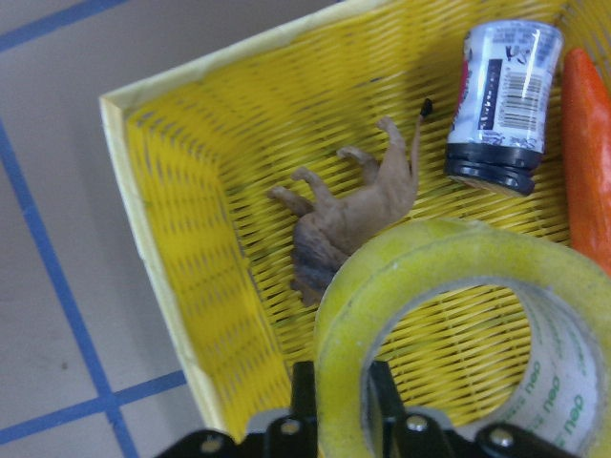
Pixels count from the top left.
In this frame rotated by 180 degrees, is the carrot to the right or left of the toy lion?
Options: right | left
left
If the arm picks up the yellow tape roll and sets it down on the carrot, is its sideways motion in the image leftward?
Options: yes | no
no
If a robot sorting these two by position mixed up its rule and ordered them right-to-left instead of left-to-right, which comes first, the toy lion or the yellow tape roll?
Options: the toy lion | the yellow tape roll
the yellow tape roll
